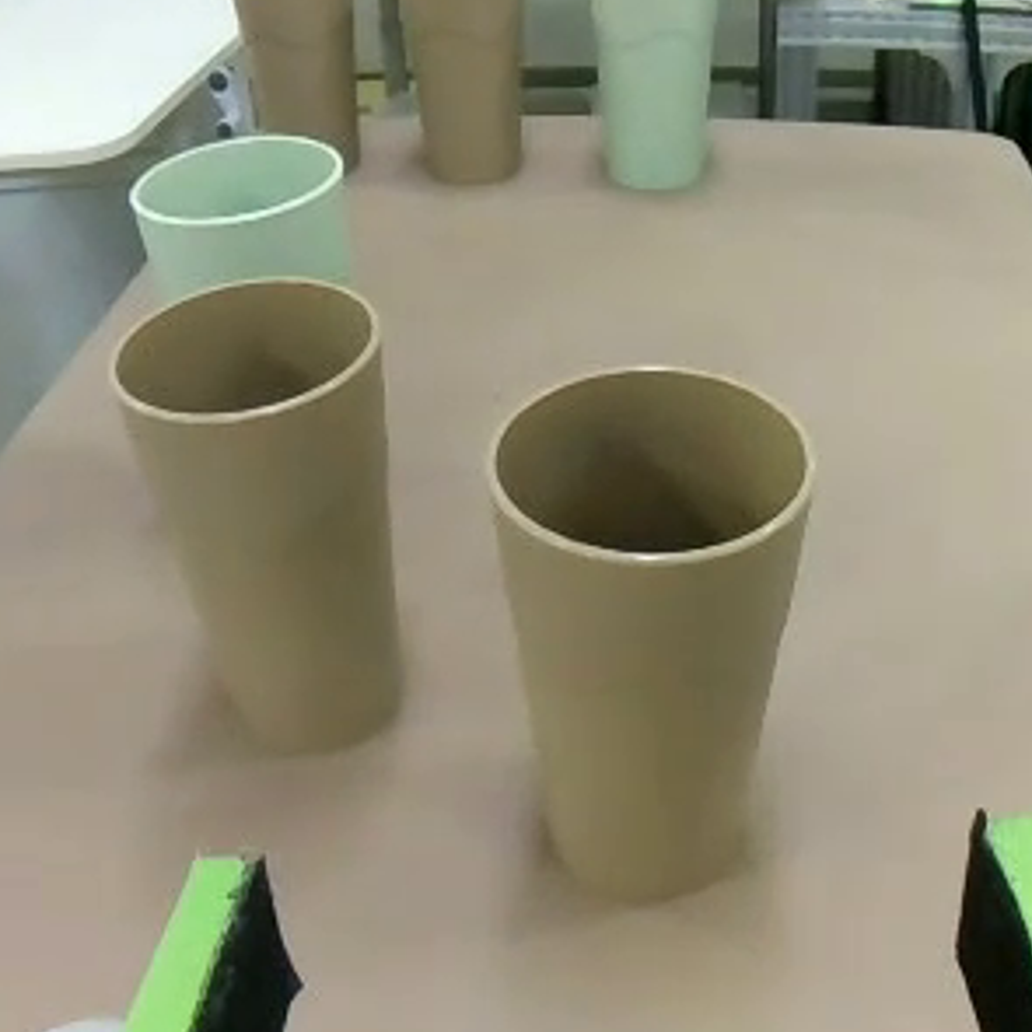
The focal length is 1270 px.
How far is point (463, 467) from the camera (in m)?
0.609
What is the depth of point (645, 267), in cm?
76.2
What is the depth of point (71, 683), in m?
0.509
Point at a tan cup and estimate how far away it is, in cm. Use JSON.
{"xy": [260, 442], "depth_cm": 36.9}
